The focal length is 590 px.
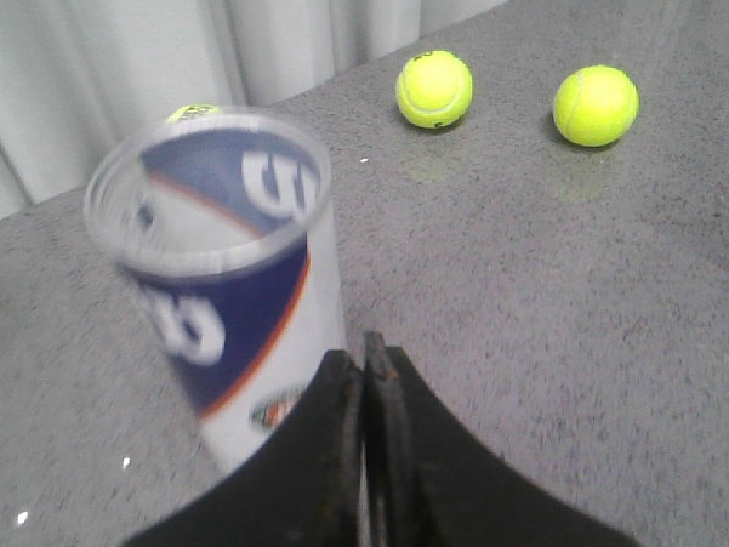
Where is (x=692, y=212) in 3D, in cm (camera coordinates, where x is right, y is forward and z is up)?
(24.9, 45.6, 4.6)

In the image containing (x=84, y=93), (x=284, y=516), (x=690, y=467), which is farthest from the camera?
(x=84, y=93)

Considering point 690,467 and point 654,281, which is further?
point 654,281

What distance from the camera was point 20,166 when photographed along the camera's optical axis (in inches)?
18.28

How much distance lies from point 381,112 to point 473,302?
0.799 ft

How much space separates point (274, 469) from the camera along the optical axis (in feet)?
0.246

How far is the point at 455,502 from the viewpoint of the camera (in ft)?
0.219

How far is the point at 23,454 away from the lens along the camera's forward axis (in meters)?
0.354

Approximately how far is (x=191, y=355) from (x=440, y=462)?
13.8cm

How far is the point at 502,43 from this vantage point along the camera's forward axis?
64.5cm

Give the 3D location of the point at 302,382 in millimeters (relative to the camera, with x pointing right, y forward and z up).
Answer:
(-23, 221, -40)

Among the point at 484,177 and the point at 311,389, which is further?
the point at 484,177

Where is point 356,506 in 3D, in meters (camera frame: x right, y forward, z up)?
(-0.001, 0.085, -0.032)

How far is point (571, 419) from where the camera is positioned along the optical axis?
34.9cm

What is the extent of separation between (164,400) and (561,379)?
24.4 cm

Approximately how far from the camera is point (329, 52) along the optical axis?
596 millimetres

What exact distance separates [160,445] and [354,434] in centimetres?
29.1

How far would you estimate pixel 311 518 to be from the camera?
2.50 inches

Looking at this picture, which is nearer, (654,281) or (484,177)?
(654,281)

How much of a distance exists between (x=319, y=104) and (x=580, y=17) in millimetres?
329

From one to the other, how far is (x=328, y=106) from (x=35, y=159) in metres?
0.260

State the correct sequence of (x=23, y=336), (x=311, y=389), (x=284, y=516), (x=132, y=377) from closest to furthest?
1. (x=284, y=516)
2. (x=311, y=389)
3. (x=132, y=377)
4. (x=23, y=336)

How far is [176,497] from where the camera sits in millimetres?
331
